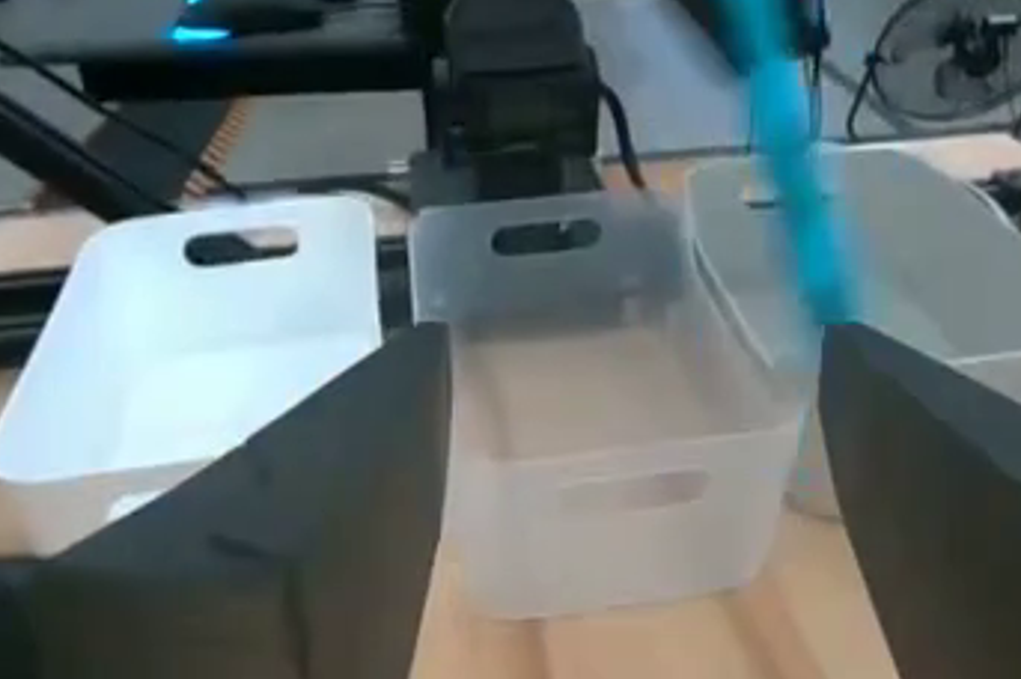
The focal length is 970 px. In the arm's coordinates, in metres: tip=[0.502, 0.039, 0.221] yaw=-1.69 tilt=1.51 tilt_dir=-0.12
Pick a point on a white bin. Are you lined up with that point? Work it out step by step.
White bin: pixel (186, 346)
Where the gripper would land if lowered vertically: below the picture
Error right in the picture: about -0.206 m
Error up in the picture: about 0.332 m
Picture right, in the arm's axes = (cos(yaw), sin(yaw)) = (cos(-1.69), sin(-1.69)) = (-0.119, -0.993)
Picture up, in the arm's axes = (-sin(yaw), cos(yaw)) = (0.993, -0.119)
Move = error right * picture right + error up * picture up = -0.206 * (-0.119, -0.993) + 0.332 * (0.993, -0.119) = (0.354, 0.165) m
Goal = tip + move = (0.502, 0.039) + (0.354, 0.165) = (0.856, 0.204) m
Length of the move = sqrt(0.354^2 + 0.165^2) = 0.391 m
Lined up (within 0.02 m)? 0.391 >= 0.02, so no
